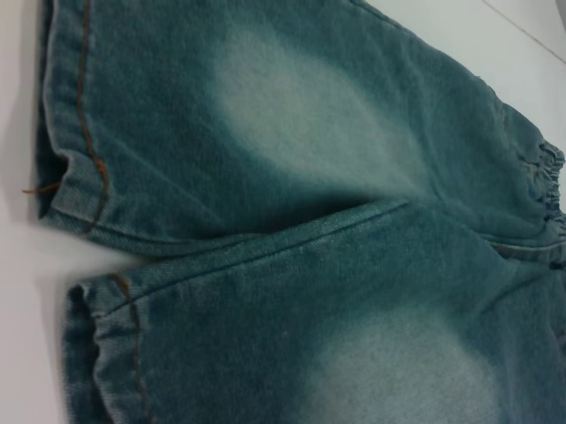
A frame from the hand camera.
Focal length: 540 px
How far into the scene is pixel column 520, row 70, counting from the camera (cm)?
about 63.7 cm

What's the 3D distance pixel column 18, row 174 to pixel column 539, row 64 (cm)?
about 69.9 cm

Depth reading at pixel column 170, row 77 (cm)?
about 24.3 cm

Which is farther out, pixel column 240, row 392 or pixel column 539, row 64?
pixel column 539, row 64

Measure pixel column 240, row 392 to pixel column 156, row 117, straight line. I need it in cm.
about 12.0 cm

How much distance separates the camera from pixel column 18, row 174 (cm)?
about 18.5 cm

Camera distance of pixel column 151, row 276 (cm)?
about 19.8 cm

